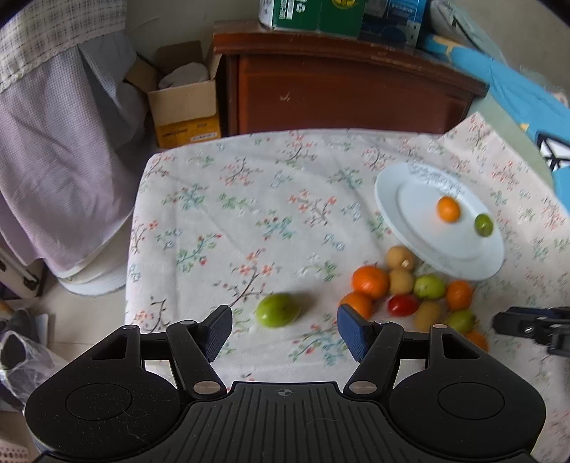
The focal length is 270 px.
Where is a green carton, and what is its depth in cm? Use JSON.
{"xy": [329, 21], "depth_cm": 23.5}
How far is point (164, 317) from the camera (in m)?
0.199
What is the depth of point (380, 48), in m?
0.268
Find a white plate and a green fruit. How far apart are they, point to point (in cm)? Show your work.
White plate: pixel (408, 192), depth ≈ 32.4 cm
Green fruit: pixel (278, 309), depth ≈ 19.5 cm
Gap in the image plane ≈ 20.7 cm
Depth gap = 32.4 - 19.5 = 12.9 cm
Distance = √(gap in the image plane² + depth gap²) = √(20.7² + 12.9²) = 24.4 cm
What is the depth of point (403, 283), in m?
0.221
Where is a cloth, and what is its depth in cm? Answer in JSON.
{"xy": [240, 219], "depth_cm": 27.6}
